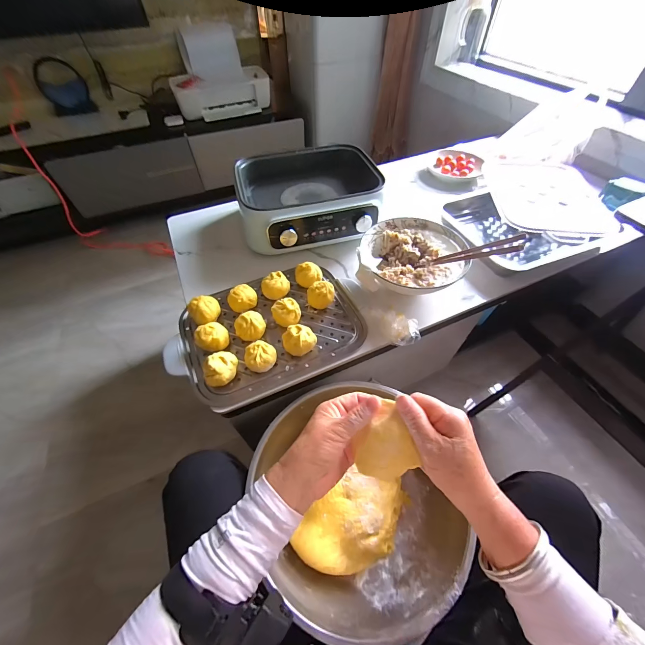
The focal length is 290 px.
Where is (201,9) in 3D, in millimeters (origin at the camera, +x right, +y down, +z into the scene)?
(-547, -1417, 1315)

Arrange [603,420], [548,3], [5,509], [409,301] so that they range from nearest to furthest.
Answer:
1. [409,301]
2. [603,420]
3. [5,509]
4. [548,3]

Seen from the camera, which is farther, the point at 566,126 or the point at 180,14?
the point at 180,14

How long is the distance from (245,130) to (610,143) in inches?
54.27

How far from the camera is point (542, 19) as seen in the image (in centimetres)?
101.0

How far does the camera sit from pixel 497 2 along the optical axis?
43.17 inches

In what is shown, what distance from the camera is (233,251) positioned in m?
0.700

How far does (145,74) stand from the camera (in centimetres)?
131.0

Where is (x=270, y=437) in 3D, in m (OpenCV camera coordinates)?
(-0.083, 0.183, 0.464)

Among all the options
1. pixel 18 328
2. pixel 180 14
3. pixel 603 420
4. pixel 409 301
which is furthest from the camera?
pixel 180 14

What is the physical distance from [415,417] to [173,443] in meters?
0.826

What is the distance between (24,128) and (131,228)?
492 millimetres

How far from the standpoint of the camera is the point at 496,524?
0.254m

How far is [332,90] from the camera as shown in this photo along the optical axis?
1.331 m

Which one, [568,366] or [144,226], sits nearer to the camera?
[568,366]

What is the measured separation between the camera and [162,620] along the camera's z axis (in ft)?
0.763

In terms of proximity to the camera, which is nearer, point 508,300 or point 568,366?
point 568,366

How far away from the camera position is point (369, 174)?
678 mm

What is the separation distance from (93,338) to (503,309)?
1474mm

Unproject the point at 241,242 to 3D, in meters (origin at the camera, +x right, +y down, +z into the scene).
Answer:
(-0.198, -0.196, 0.714)

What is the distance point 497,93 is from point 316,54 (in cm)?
74.1

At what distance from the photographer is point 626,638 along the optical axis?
8.43 inches

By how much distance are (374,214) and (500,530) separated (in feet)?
1.811
